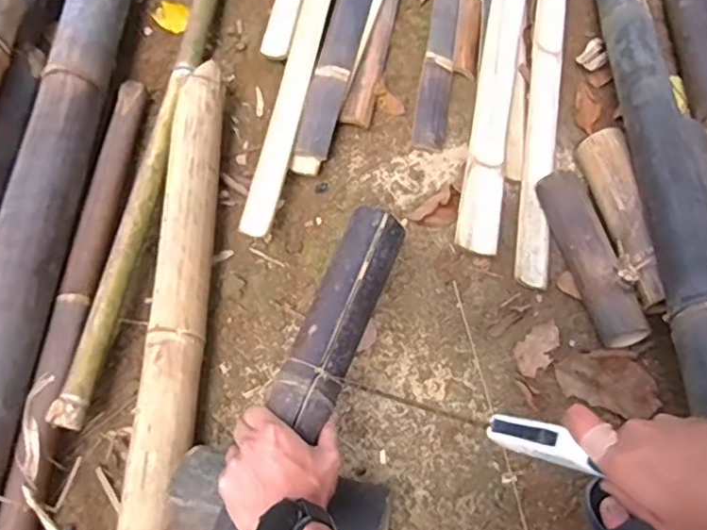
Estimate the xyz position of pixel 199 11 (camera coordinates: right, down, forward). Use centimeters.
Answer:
(-23.1, -38.2, 96.2)

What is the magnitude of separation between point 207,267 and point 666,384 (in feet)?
1.90

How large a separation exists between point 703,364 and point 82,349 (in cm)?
67.8

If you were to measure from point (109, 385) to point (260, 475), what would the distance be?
0.34 meters

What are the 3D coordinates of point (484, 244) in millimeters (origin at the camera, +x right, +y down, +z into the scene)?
(172, -26, 783)

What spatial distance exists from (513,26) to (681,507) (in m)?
0.80

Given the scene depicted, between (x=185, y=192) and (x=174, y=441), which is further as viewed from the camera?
(x=185, y=192)

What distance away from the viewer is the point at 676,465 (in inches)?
13.73

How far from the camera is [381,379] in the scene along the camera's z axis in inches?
28.90

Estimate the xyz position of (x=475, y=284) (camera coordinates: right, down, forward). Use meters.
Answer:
(0.160, 0.026, 0.783)

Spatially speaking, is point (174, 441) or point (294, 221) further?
point (294, 221)

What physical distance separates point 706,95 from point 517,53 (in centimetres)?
27.7

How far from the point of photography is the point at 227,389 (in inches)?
29.46

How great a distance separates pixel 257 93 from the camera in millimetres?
938

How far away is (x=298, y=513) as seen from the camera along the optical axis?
476 mm

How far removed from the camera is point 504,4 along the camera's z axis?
971mm

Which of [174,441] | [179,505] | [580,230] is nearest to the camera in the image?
[179,505]

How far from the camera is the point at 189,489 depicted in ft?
1.98

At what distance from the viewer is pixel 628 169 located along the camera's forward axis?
765mm

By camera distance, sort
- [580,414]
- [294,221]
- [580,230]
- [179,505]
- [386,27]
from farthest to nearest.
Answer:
[386,27] > [294,221] > [580,230] > [179,505] > [580,414]

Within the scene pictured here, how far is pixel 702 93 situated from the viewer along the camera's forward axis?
0.84 meters

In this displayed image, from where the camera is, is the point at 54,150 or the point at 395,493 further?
the point at 54,150

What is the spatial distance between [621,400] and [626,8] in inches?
22.36
